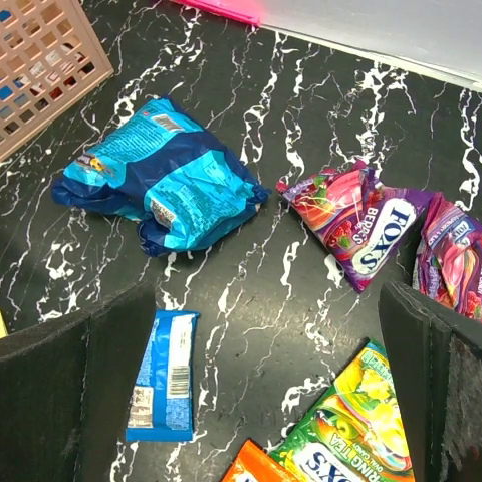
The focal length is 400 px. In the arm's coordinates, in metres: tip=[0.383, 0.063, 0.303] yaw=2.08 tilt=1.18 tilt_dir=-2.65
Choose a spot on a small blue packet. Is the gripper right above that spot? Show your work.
Small blue packet: at (162, 396)
Spot straight below the gripper: (264, 340)
Error right in the picture ≈ -0.099 m
Error up in the picture ≈ -0.055 m
Picture right, in the arm's axes = (cos(yaw), sin(yaw)) = (cos(2.08), sin(2.08)) = (-0.487, 0.873)
Picture up, in the arm's axes = (-sin(yaw), cos(yaw)) = (-0.873, -0.487)
Move = error right * picture right + error up * picture up = -0.099 * (-0.487, 0.873) + (-0.055) * (-0.873, -0.487) = (0.096, -0.060) m
Goal = tip + move = (0.383, 0.063) + (0.096, -0.060) = (0.479, 0.003) m
Distance to move = sqrt(0.096^2 + (-0.060)^2) = 0.113 m
Lined up (within 0.02 m)? 0.113 >= 0.02, so no
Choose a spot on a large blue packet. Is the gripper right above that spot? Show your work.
Large blue packet: at (162, 173)
Spot straight below the gripper: (264, 340)
Error right in the picture ≈ -0.101 m
Error up in the picture ≈ 0.151 m
Picture right, in the arm's axes = (cos(yaw), sin(yaw)) = (cos(2.08), sin(2.08)) = (-0.487, 0.873)
Picture up, in the arm's axes = (-sin(yaw), cos(yaw)) = (-0.873, -0.487)
Move = error right * picture right + error up * picture up = -0.101 * (-0.487, 0.873) + 0.151 * (-0.873, -0.487) = (-0.083, -0.162) m
Goal = tip + move = (0.383, 0.063) + (-0.083, -0.162) = (0.300, -0.099) m
Distance to move = sqrt((-0.083)^2 + (-0.162)^2) = 0.182 m
Lined up (within 0.02 m)? 0.182 >= 0.02, so no
